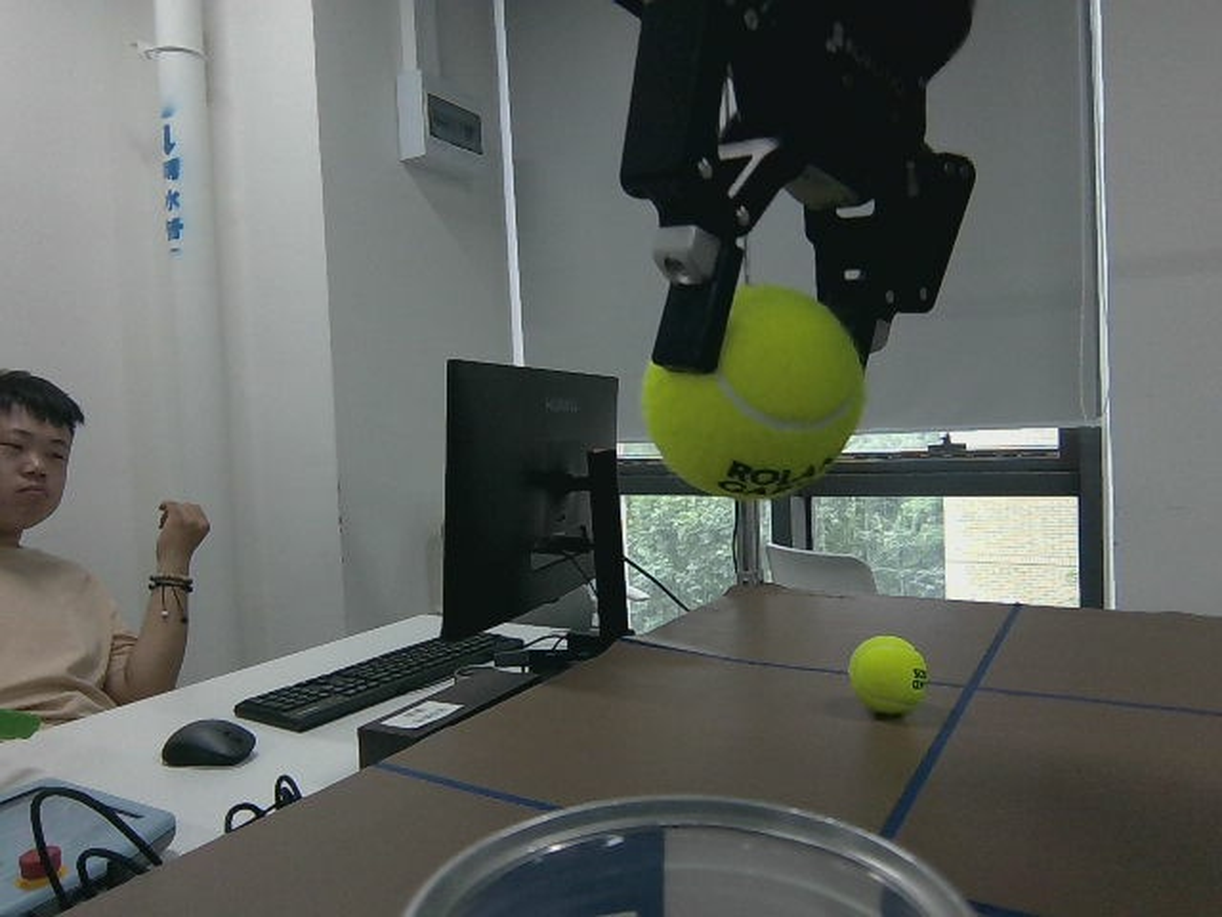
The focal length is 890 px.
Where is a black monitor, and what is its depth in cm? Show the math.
Position in the image: (531, 486)
Opposite edges: (534, 609), (539, 370)
Span in pixels = sqrt((539 - 534)^2 + (609 - 370)^2) = 239 px
Real span ≈ 31.4 cm
Distance = focal length * real span / span in pixels = 890 * 31.4 / 239 = 116.9 cm
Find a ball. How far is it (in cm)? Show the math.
Position in the image: (749, 430)
Opposite edges: (672, 471), (842, 329)
Span in pixels = sqrt((842 - 672)^2 + (471 - 329)^2) = 222 px
Real span ≈ 6.7 cm
Distance = focal length * real span / span in pixels = 890 * 6.7 / 222 = 26.9 cm
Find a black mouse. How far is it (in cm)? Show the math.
Position in the image: (205, 744)
Opposite edges: (167, 742), (254, 742)
Span in pixels = 254 - 167 = 87 px
Real span ≈ 9.8 cm
Distance = focal length * real span / span in pixels = 890 * 9.8 / 87 = 100.3 cm
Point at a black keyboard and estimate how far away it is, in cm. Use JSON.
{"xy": [302, 705], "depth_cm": 115.9}
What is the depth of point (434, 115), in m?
2.546
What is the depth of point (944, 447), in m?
2.644
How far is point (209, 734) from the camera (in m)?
1.029
